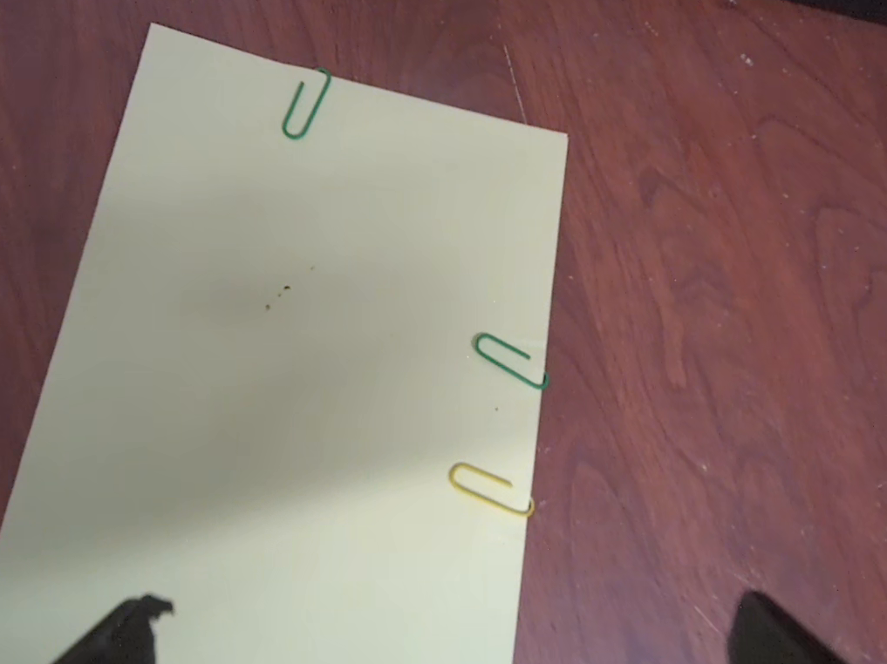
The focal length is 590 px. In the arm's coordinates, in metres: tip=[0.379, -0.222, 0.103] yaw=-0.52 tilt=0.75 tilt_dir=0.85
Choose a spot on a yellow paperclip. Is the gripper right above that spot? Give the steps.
Yellow paperclip: at (468, 491)
Going straight down, the gripper lands at: (392, 539)
Error right in the image ≈ 0.024 m
Error up in the image ≈ 0.013 m
Image right, in the arm's axes = (cos(yaw), sin(yaw)) = (cos(-0.52), sin(-0.52)) = (0.868, -0.497)
Image up, in the arm's axes = (-sin(yaw), cos(yaw)) = (0.497, 0.868)
Move = error right × image right + error up × image up = 0.024 × (0.868, -0.497) + 0.013 × (0.497, 0.868) = (0.027, -0.001) m
Target = tip + move = (0.379, -0.222) + (0.027, -0.001) = (0.406, -0.223) m
Distance to move = √(0.027² + (-0.001)²) = 0.027 m
Lined up (within 0.02 m)? 0.027 ≥ 0.02, so no
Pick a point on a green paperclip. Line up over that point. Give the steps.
Green paperclip: at (480, 338)
Going straight down, the gripper lands at: (392, 539)
Error right in the image ≈ 0.028 m
Error up in the image ≈ 0.059 m
Image right, in the arm's axes = (cos(yaw), sin(yaw)) = (cos(-0.52), sin(-0.52)) = (0.868, -0.497)
Image up, in the arm's axes = (-sin(yaw), cos(yaw)) = (0.497, 0.868)
Move = error right × image right + error up × image up = 0.028 × (0.868, -0.497) + 0.059 × (0.497, 0.868) = (0.054, 0.037) m
Target = tip + move = (0.379, -0.222) + (0.054, 0.037) = (0.433, -0.185) m
Distance to move = √(0.054² + 0.037²) = 0.065 m
Lined up before the move (within 0.02 m)? 0.065 ≥ 0.02, so no
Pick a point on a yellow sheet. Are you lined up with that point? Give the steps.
Yellow sheet: at (270, 392)
Going straight down, the gripper lands at: (392, 539)
Error right in the image ≈ -0.039 m
Error up in the image ≈ 0.041 m
Image right, in the arm's axes = (cos(yaw), sin(yaw)) = (cos(-0.52), sin(-0.52)) = (0.868, -0.497)
Image up, in the arm's axes = (-sin(yaw), cos(yaw)) = (0.497, 0.868)
Move = error right × image right + error up × image up = -0.039 × (0.868, -0.497) + 0.041 × (0.497, 0.868) = (-0.013, 0.055) m
Target = tip + move = (0.379, -0.222) + (-0.013, 0.055) = (0.366, -0.167) m
Distance to move = √((-0.013)² + 0.055²) = 0.057 m
Lined up (within 0.02 m)? 0.057 ≥ 0.02, so no
